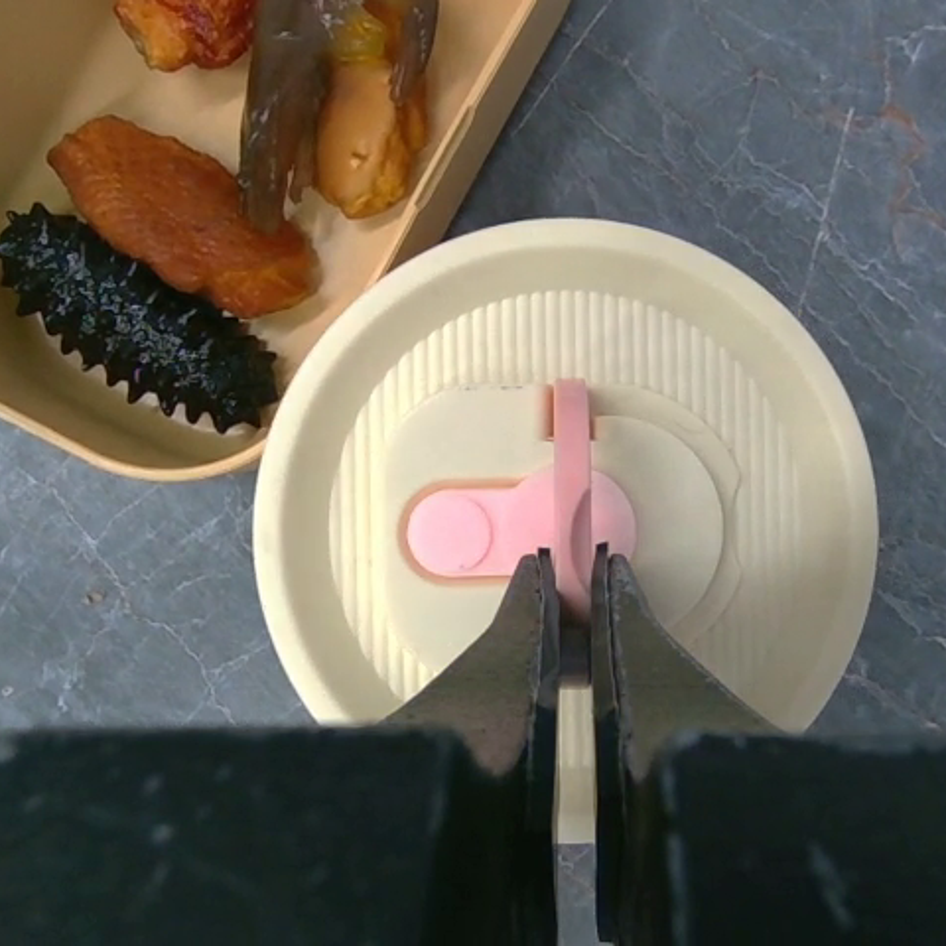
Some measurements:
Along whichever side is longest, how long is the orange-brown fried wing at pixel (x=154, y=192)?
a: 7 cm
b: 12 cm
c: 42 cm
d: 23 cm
a
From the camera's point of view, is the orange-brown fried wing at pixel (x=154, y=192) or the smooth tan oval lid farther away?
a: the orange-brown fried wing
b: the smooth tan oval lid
a
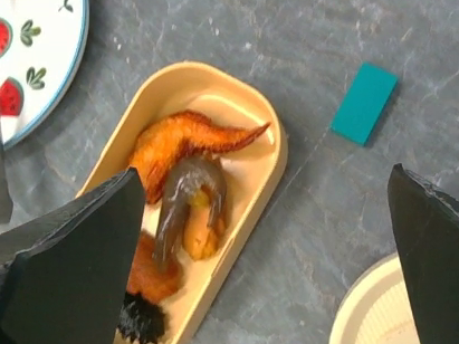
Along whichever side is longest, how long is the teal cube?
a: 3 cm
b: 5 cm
b
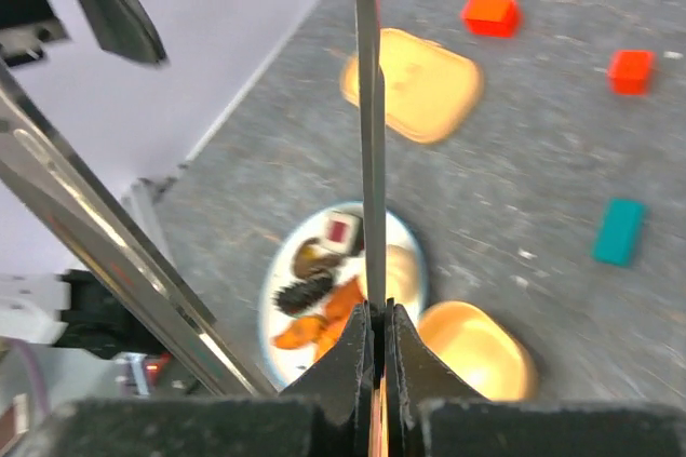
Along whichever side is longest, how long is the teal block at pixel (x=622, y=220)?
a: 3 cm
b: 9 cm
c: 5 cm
c
